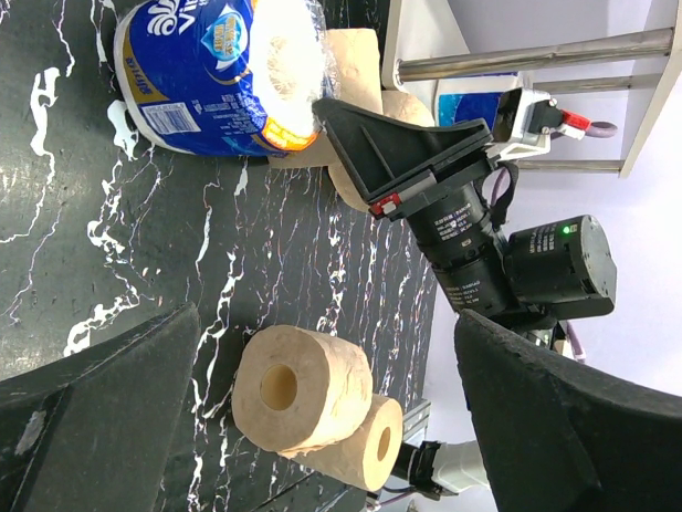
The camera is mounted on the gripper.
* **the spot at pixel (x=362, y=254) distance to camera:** 649 mm.
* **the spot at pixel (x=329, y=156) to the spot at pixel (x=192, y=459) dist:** 302 mm.
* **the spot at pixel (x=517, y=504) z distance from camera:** 98 mm.
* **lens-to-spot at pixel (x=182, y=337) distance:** 133 mm.
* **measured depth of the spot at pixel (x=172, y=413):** 126 mm.
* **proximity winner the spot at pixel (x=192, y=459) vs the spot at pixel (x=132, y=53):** The spot at pixel (x=132, y=53).
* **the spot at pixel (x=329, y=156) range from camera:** 402 mm.
